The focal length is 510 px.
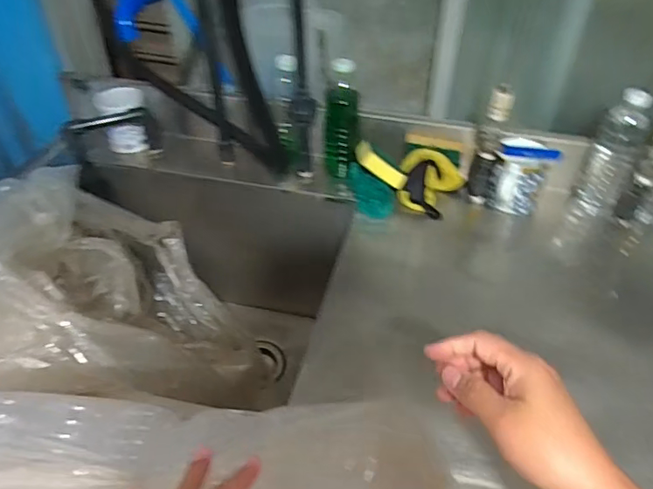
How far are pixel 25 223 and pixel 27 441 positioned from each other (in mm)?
375

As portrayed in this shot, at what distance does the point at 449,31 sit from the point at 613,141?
32.8 cm

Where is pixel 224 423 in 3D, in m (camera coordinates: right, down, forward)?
(-0.079, 0.140, 0.407)

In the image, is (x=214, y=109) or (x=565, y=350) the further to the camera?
(x=214, y=109)

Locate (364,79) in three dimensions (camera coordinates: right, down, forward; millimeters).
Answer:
(71, -311, 964)

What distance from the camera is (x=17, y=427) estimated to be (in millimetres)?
413

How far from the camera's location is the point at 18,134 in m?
1.18

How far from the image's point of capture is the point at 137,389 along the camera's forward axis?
628 mm

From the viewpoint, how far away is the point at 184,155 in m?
1.07

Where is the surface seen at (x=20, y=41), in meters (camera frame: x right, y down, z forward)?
(-0.641, -0.427, 1.116)

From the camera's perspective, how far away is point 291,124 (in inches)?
36.30

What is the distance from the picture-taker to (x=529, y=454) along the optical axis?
0.30 meters

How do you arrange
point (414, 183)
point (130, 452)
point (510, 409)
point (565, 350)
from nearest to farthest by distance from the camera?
point (510, 409) < point (130, 452) < point (565, 350) < point (414, 183)

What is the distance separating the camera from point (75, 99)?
1065 mm

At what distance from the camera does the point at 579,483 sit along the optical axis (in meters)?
0.28

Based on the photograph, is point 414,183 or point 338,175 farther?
point 338,175

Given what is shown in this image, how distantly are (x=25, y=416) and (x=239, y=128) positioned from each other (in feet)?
2.05

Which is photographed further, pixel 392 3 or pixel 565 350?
pixel 392 3

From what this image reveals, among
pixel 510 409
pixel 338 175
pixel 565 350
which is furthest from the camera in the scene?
pixel 338 175

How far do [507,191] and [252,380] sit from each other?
1.754ft

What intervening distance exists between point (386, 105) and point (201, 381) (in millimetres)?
605

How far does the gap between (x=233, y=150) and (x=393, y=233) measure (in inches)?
13.56

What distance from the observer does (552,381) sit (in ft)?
1.05
